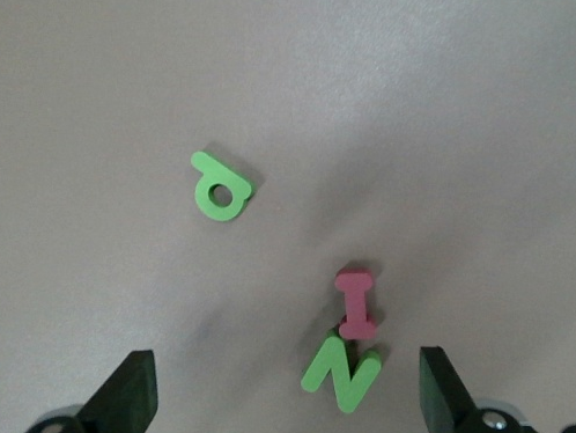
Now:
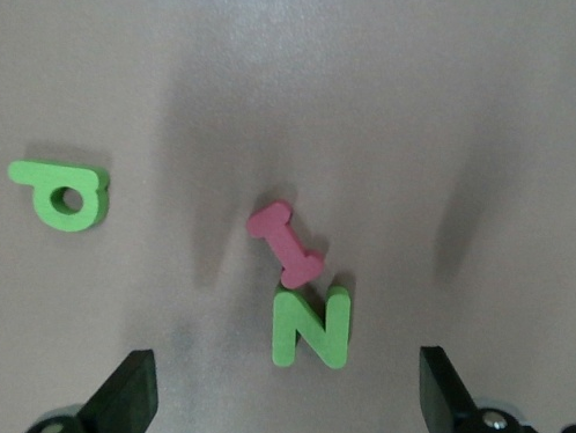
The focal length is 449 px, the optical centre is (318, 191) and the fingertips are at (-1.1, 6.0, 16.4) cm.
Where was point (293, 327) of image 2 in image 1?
[329, 366]
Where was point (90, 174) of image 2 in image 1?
[246, 185]
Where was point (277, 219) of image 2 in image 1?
[360, 285]
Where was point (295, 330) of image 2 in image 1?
[329, 369]
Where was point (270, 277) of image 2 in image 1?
[329, 319]
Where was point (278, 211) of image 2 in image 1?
[364, 279]
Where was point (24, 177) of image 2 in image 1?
[200, 165]
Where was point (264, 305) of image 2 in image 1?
[314, 336]
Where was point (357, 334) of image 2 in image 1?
[373, 395]
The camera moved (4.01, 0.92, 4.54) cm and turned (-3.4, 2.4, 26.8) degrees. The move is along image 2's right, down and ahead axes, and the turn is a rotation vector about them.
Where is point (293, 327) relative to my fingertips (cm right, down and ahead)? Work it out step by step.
Same point in image 1: (329, 366)
Lens distortion: small
Corrected for the turn = (329, 366) rotated by (3.4, -2.4, -26.8) degrees = (381, 318)
Disparity in x = 381 - 293 = 88 px
Pixels from centre = 381 - 318 = 63 px
Depth = (focal length * move right - pixels from centre * move ahead) / disparity = (449 * 4.01 - 63 * 4.54) / 88 = (1800.49 - 286.02) / 88 = 1514.47 / 88 = 17.2 cm
Right of the camera = (x - centre x) * depth / focal length = (293 - 318) * 17.2 / 449 = -1.0 cm
Down from the camera = (y - centre y) * depth / focal length = (327 - 191) * 17.2 / 449 = 5.2 cm
Offset = (right, down, depth) - fingertips = (-1.0, 5.2, 17.2) - (-1.1, 6.0, 16.4) = (0.1, -0.8, 0.8) cm
Would closing now pinch that exact spot? maybe
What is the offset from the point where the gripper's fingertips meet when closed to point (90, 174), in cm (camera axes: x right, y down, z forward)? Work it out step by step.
Same point in image 1: (246, 185)
Lens distortion: small
Corrected for the turn = (246, 185) rotated by (3.4, -2.4, -26.8) degrees = (226, 197)
Disparity in x = 226 - 90 = 136 px
Pixels from centre = 226 - 318 = -92 px
Depth = (focal length * move right - pixels from centre * move ahead) / disparity = (449 * 4.01 - (-92) * 4.54) / 136 = (1800.49 - (-417.68)) / 136 = 2218.17 / 136 = 16.3 cm
Right of the camera = (x - centre x) * depth / focal length = (90 - 318) * 16.3 / 449 = -8.3 cm
Down from the camera = (y - centre y) * depth / focal length = (174 - 191) * 16.3 / 449 = -0.6 cm
Offset = (right, down, depth) - fingertips = (-8.3, -0.6, 16.3) - (-1.1, 6.0, 16.4) = (-7.2, -6.6, -0.1) cm
Would closing now pinch that exact spot? no
